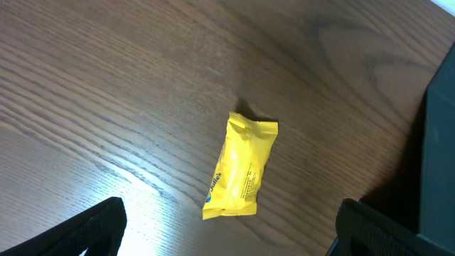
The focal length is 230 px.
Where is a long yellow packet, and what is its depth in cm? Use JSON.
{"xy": [250, 134], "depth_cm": 23.9}
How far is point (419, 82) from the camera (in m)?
0.284
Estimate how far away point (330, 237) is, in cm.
29.4
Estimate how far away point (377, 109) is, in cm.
28.2
